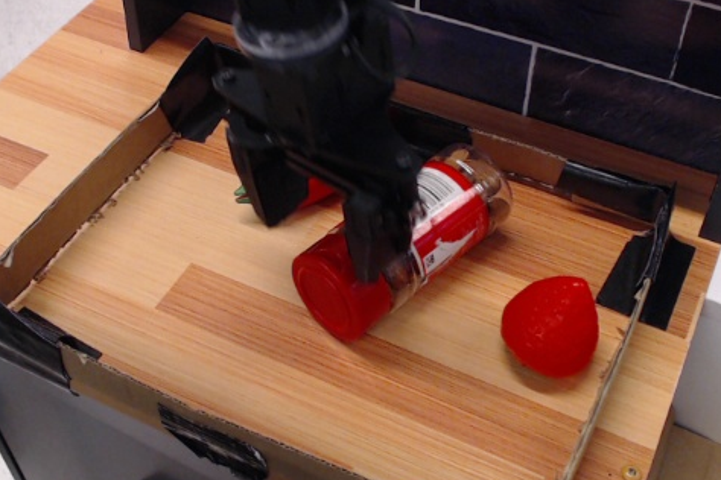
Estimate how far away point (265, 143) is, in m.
0.38
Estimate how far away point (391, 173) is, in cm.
32.1
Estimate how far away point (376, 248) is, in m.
0.35
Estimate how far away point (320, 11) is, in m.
0.31
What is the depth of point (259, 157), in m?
0.38
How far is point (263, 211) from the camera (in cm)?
39.6
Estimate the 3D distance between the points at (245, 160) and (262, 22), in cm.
8.0
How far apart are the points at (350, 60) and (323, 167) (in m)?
0.05
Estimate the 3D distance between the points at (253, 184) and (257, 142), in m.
0.02
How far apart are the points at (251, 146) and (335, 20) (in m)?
0.08
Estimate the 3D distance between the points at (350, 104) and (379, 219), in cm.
4.4
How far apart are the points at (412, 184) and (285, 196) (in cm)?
7.6
